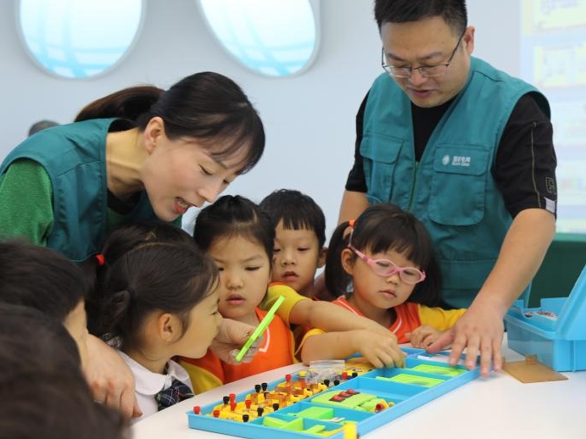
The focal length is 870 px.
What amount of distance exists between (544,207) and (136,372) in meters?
0.90

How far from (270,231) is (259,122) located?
314mm

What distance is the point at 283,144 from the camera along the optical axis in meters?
4.22

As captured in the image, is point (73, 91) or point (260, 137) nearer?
point (260, 137)

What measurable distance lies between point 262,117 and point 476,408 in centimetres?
306

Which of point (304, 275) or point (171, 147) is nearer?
point (171, 147)

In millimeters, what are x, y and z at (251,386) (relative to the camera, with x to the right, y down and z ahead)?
(-71, 286, 1492)

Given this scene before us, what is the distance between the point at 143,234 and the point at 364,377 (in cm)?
47

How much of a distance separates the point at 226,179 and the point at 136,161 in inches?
6.6

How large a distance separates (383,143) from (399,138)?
47mm

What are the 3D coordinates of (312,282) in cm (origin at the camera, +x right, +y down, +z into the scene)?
(5, 16, 222)

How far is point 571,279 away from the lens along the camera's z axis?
293 centimetres

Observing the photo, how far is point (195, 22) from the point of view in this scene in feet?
13.8

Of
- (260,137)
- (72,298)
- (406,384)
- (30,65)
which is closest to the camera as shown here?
(72,298)

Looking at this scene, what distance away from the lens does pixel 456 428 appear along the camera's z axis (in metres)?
1.20

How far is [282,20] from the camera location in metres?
4.03

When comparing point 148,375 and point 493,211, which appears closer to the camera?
point 148,375

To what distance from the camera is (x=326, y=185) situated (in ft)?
13.7

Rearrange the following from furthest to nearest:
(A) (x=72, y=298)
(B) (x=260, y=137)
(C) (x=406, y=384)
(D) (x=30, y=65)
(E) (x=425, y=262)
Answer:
1. (D) (x=30, y=65)
2. (E) (x=425, y=262)
3. (B) (x=260, y=137)
4. (C) (x=406, y=384)
5. (A) (x=72, y=298)

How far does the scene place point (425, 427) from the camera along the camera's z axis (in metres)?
1.20

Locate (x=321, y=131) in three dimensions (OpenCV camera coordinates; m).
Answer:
(0.14, -0.42, 4.16)

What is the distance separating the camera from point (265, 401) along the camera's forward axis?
51.3 inches

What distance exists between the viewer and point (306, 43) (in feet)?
13.2
